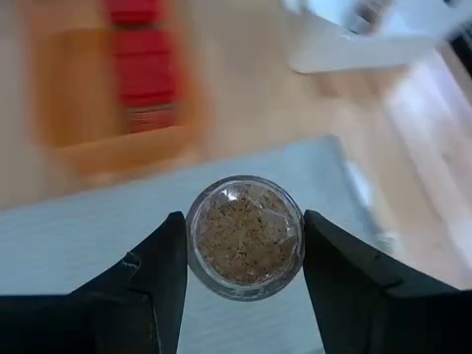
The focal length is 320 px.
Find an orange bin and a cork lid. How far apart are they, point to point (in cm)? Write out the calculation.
Orange bin: at (78, 117), depth ≈ 30.0 cm
Cork lid: at (244, 219), depth ≈ 9.4 cm
Offset in the image plane ≈ 15.5 cm
Depth offset = 30.0 - 9.4 = 20.6 cm
Straight-line distance = √(offset in the image plane² + depth offset²) = √(15.5² + 20.6²) = 25.8 cm
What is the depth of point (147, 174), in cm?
28.2
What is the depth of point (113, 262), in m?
0.253
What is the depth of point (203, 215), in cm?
9.6
